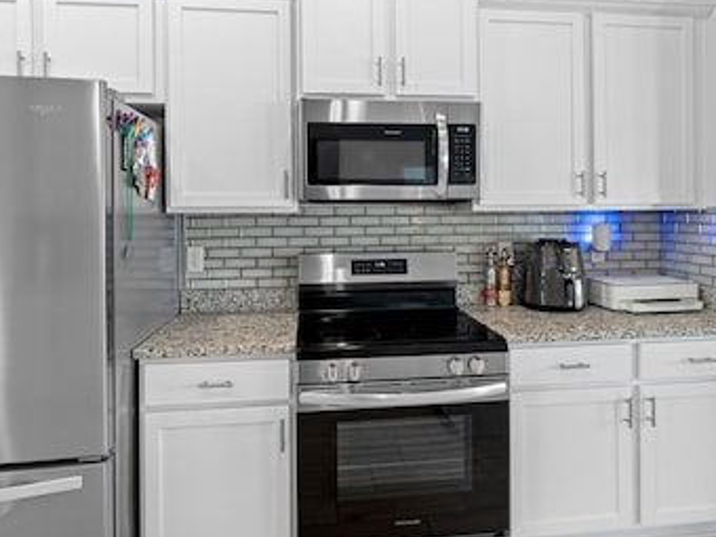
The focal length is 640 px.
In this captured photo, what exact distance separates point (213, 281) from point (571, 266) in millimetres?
1648

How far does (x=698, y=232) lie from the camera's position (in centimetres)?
306

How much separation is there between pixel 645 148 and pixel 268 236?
5.91 feet

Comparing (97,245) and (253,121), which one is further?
(253,121)

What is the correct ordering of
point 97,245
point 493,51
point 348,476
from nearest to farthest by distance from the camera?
point 97,245 < point 348,476 < point 493,51

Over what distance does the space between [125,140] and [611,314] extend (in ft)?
6.98

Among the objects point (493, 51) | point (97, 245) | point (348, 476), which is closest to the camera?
point (97, 245)

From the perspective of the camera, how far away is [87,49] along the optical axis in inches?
100

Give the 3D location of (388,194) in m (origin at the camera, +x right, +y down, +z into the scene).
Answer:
(0.13, -0.31, 2.64)

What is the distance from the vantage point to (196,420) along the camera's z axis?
2.35 m

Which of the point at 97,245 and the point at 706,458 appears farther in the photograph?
the point at 706,458

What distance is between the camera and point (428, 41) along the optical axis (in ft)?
8.58

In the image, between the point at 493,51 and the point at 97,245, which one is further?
the point at 493,51

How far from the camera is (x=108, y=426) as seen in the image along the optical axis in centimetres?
205

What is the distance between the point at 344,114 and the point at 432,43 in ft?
1.61

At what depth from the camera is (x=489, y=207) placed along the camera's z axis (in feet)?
9.35

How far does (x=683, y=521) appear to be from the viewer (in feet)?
8.74

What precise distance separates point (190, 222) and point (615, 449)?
6.79 ft

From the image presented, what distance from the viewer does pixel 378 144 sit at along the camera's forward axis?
2.61 m

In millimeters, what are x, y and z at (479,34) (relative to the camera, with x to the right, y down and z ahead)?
(534, -1033, 2744)

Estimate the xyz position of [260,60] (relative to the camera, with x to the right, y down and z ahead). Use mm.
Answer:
(-408, -875, 2629)

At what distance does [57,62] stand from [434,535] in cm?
232

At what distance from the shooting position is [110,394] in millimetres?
2069
